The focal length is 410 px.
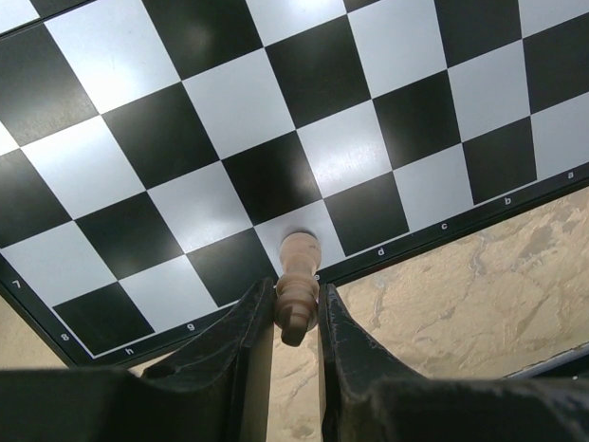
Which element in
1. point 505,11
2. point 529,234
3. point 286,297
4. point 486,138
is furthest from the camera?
point 529,234

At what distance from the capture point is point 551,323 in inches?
9.68

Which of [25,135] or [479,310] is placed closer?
[25,135]

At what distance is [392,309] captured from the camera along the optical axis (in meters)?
0.226

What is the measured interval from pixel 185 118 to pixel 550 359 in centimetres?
26.9

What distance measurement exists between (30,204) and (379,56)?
0.144m

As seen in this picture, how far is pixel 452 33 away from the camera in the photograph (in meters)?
0.150

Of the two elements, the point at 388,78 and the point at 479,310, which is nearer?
the point at 388,78

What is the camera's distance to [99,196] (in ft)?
0.535

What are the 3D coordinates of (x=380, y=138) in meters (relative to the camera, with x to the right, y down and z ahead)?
(0.035, -0.034, 0.164)

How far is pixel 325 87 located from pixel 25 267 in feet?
0.465

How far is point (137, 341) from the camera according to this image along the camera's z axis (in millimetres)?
195

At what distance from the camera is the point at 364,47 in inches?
5.86

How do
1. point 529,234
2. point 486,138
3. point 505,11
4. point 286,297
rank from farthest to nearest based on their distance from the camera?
point 529,234 > point 486,138 > point 505,11 > point 286,297

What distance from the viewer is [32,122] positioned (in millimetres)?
149

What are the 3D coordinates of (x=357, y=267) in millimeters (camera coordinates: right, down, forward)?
(30, 22, 191)

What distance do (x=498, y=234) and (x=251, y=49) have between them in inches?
6.15

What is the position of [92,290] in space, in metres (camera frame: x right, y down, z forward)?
(-0.087, 0.030, 0.181)

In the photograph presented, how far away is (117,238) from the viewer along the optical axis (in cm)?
17.2

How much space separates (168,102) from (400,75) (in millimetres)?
87

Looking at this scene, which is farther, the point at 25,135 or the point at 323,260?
the point at 323,260

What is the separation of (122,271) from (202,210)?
4.5cm

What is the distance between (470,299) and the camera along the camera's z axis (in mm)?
229
